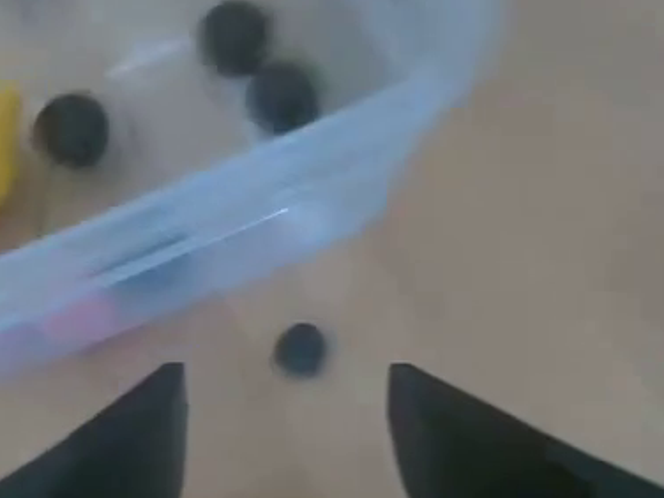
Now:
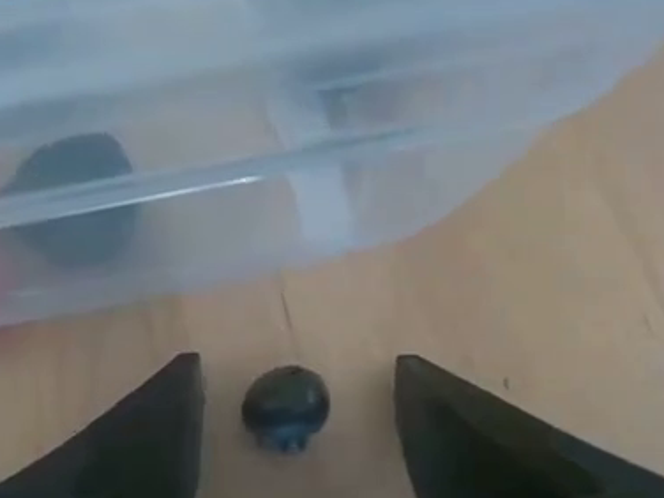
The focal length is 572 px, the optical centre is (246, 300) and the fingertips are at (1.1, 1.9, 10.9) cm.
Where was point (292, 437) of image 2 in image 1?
[306, 368]
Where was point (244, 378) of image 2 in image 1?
[273, 338]
